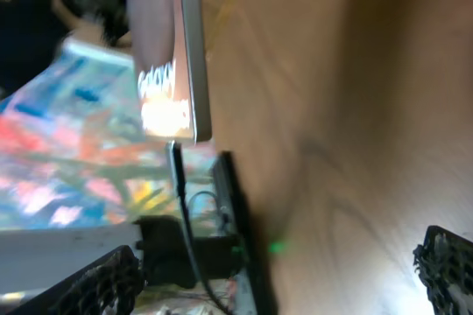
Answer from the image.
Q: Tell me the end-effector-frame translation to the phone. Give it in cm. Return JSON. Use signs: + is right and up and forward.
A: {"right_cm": -5.4, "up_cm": 4.5, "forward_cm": 6.8}
